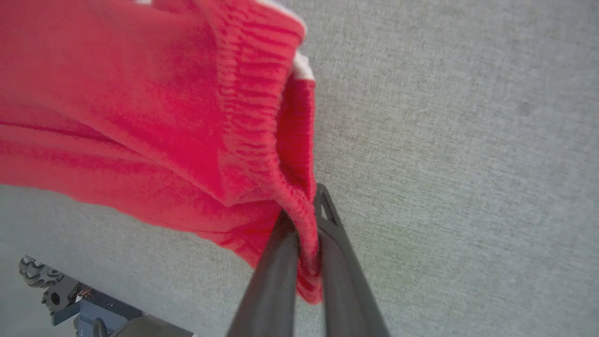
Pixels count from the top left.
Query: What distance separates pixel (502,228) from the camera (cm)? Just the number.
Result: 10
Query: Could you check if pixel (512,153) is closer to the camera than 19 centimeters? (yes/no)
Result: Yes.
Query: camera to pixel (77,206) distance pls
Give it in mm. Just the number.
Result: 143
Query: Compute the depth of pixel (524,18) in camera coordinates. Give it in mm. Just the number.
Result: 96
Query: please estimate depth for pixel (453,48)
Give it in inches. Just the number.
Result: 4
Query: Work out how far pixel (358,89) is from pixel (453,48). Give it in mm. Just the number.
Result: 45
